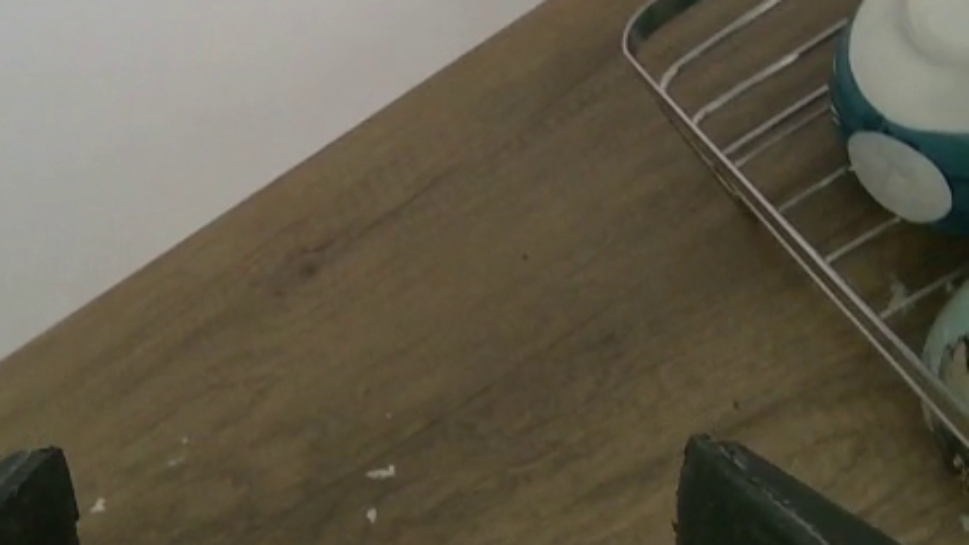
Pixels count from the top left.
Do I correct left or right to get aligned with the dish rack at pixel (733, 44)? Right.
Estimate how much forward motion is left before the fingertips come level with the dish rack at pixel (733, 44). 37.0 cm.
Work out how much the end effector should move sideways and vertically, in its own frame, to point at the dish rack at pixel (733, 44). 19.2 cm right, 5.1 cm down.
